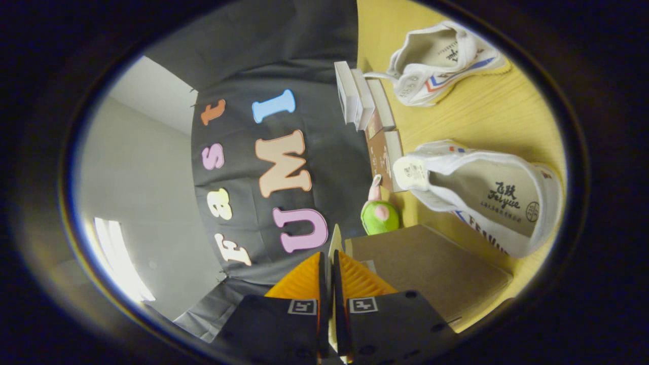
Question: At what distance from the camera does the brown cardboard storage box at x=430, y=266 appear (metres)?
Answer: About 0.153 m.

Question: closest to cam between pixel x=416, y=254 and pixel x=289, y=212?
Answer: Pixel x=416, y=254.

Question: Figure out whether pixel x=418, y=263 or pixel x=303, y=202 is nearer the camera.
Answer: Pixel x=418, y=263.

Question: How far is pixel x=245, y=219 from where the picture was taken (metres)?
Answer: About 0.968 m.

